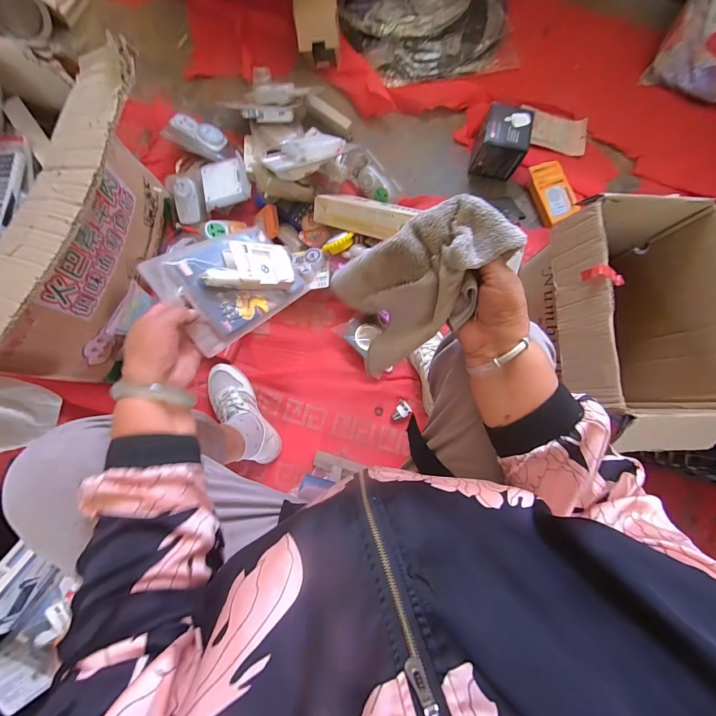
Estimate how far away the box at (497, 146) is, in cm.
85.7
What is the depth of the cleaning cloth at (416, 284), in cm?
34.6
